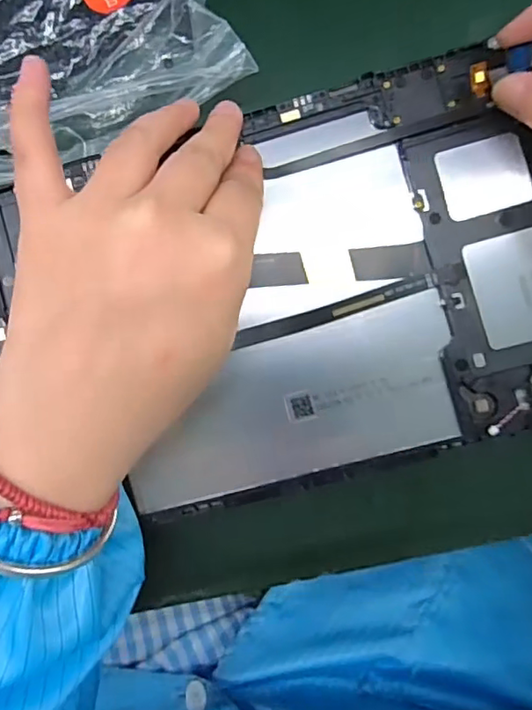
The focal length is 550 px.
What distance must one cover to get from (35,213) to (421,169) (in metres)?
0.146

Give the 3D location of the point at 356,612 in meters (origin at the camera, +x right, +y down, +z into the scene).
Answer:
(0.060, 0.178, 0.406)

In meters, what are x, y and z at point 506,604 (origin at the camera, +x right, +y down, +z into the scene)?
(0.161, 0.171, 0.417)

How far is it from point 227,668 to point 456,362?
29.2 centimetres

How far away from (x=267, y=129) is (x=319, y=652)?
340mm

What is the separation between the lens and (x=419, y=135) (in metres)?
0.219

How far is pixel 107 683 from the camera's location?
41.1cm

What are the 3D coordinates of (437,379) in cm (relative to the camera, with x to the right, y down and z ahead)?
(6.4, 0.9, 22.4)

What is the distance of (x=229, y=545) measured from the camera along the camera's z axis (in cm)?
24.2

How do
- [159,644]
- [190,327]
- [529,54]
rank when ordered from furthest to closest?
[159,644], [529,54], [190,327]

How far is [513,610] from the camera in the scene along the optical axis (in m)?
0.419

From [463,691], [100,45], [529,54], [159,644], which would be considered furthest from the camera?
[159,644]

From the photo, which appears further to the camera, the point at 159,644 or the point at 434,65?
the point at 159,644

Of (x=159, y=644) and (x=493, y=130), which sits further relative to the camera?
(x=159, y=644)

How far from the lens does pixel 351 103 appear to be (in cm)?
21.6

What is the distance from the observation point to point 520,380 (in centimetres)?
22.4

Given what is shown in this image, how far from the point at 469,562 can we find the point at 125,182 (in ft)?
1.222

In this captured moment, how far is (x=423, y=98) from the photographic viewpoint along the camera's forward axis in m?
0.219

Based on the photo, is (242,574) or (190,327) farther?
(242,574)

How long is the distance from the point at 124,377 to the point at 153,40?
0.513 feet

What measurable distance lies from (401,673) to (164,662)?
0.537 ft

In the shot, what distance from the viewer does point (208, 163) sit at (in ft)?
0.587

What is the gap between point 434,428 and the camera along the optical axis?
224 millimetres
